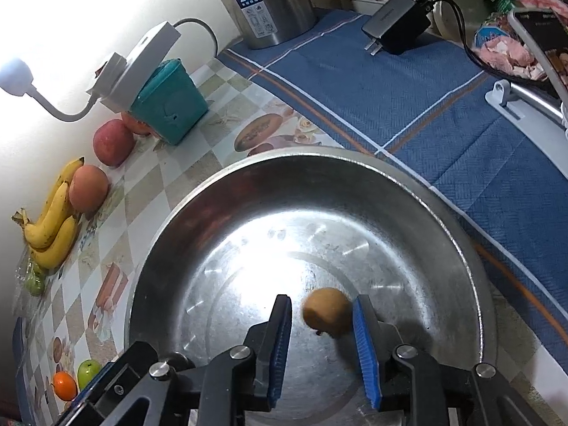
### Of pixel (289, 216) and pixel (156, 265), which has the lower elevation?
It's pixel (289, 216).

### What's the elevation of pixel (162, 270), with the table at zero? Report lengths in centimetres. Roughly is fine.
Its height is 2 centimeters.

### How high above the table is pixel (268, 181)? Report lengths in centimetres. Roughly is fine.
Its height is 2 centimeters.

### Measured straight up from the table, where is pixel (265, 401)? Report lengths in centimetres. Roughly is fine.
It's 8 centimeters up.

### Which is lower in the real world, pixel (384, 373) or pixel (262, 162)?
It's pixel (262, 162).

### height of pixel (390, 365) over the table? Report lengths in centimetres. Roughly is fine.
Its height is 6 centimeters.

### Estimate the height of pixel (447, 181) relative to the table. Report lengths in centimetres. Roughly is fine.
It's 0 centimeters up.

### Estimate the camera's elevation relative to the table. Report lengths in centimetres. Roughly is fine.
The camera is at 15 centimeters.

